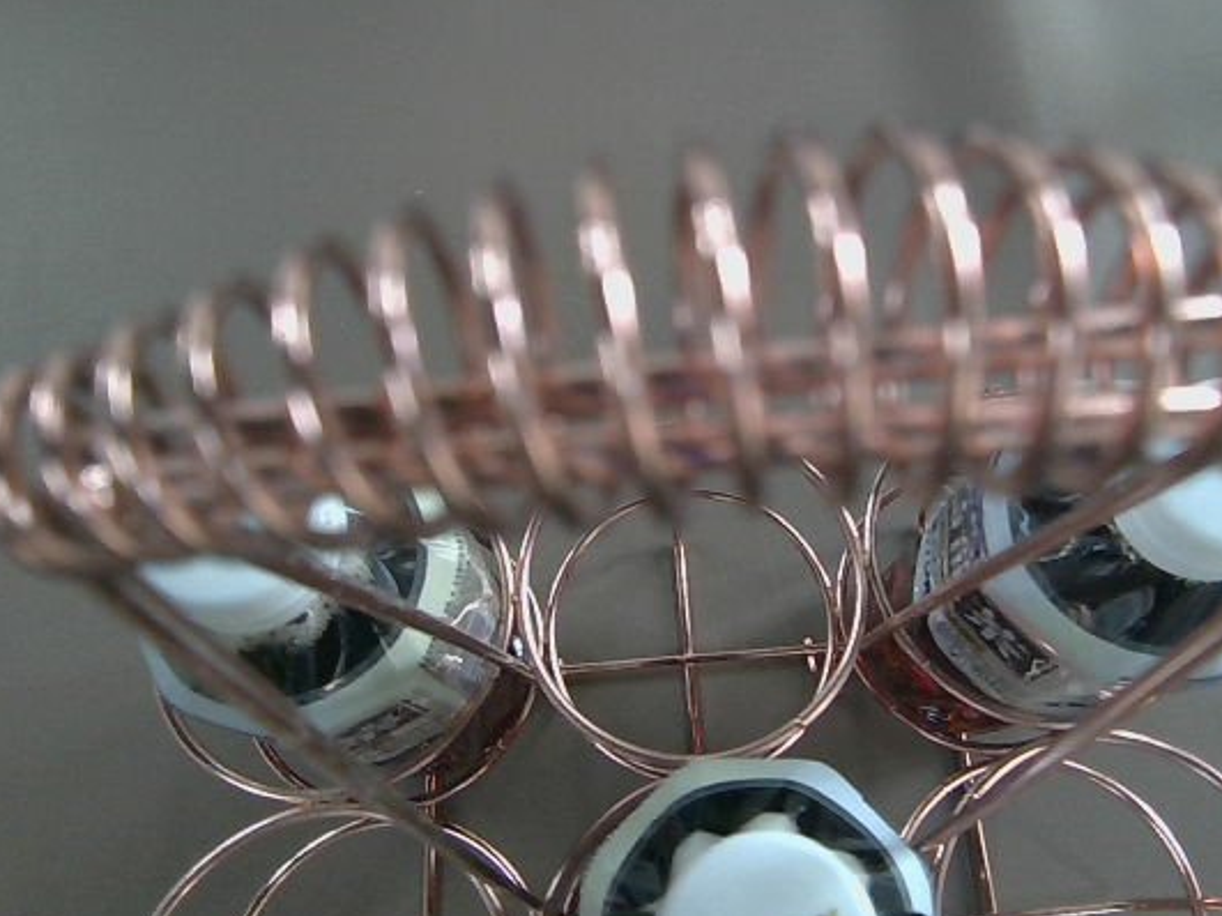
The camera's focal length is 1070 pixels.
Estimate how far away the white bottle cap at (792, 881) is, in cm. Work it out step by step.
Actual size: about 2.9 cm
Edge pixels: (670, 881), (868, 881)
Size in the image = 868 - 670 = 198 px
Distance = focal length * actual size / size in the image = 1070 * 2.9 / 198 = 15.7 cm
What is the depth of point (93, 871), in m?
0.339
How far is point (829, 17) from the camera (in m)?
0.484
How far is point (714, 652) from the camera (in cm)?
36.9
